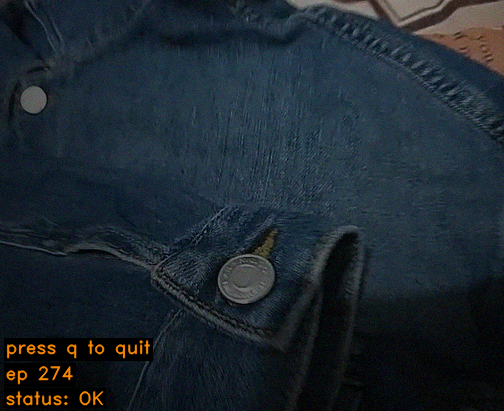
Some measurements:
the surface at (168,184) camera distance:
15.6 cm.
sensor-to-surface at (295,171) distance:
14.8 cm.
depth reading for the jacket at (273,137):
15.5 cm.
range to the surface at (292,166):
14.9 cm.
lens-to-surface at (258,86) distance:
16.5 cm.
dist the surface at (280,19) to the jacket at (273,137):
6.8 cm.
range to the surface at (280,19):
17.2 cm.
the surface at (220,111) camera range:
16.5 cm.
